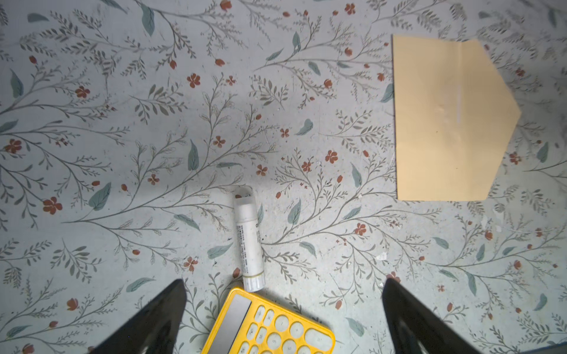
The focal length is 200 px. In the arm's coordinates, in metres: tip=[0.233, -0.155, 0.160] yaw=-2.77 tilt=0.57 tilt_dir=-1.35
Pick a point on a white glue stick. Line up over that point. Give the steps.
White glue stick: at (245, 202)
Spot straight below the gripper: (269, 234)
Error right in the picture ≈ -0.029 m
Error up in the picture ≈ 0.037 m
Picture right, in the arm's axes = (cos(yaw), sin(yaw)) = (cos(-2.77), sin(-2.77)) = (-0.932, -0.363)
Picture up, in the arm's axes = (-sin(yaw), cos(yaw)) = (0.363, -0.932)
Move = error right × picture right + error up × picture up = -0.029 × (-0.932, -0.363) + 0.037 × (0.363, -0.932) = (0.040, -0.024) m
Goal = tip + move = (0.233, -0.155) + (0.040, -0.024) = (0.273, -0.179) m
Distance to move = √(0.040² + (-0.024)²) = 0.047 m
Lined up to begin with (within 0.02 m)? 0.047 ≥ 0.02, so no
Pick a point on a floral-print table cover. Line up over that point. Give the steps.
Floral-print table cover: at (166, 102)
Spot straight below the gripper: (269, 234)
Error right in the picture ≈ -0.129 m
Error up in the picture ≈ 0.151 m
Picture right, in the arm's axes = (cos(yaw), sin(yaw)) = (cos(-2.77), sin(-2.77)) = (-0.932, -0.363)
Picture up, in the arm's axes = (-sin(yaw), cos(yaw)) = (0.363, -0.932)
Move = error right × picture right + error up × picture up = -0.129 × (-0.932, -0.363) + 0.151 × (0.363, -0.932) = (0.175, -0.094) m
Goal = tip + move = (0.233, -0.155) + (0.175, -0.094) = (0.408, -0.249) m
Distance to move = √(0.175² + (-0.094)²) = 0.199 m
Lined up to begin with (within 0.02 m)? 0.199 ≥ 0.02, so no
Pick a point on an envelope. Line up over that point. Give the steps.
Envelope: at (457, 111)
Spot straight below the gripper: (269, 234)
Error right in the picture ≈ 0.268 m
Error up in the picture ≈ 0.157 m
Picture right, in the arm's axes = (cos(yaw), sin(yaw)) = (cos(-2.77), sin(-2.77)) = (-0.932, -0.363)
Picture up, in the arm's axes = (-sin(yaw), cos(yaw)) = (0.363, -0.932)
Move = error right × picture right + error up × picture up = 0.268 × (-0.932, -0.363) + 0.157 × (0.363, -0.932) = (-0.193, -0.244) m
Goal = tip + move = (0.233, -0.155) + (-0.193, -0.244) = (0.040, -0.399) m
Distance to move = √((-0.193)² + (-0.244)²) = 0.311 m
Lined up to begin with (within 0.02 m)? 0.311 ≥ 0.02, so no
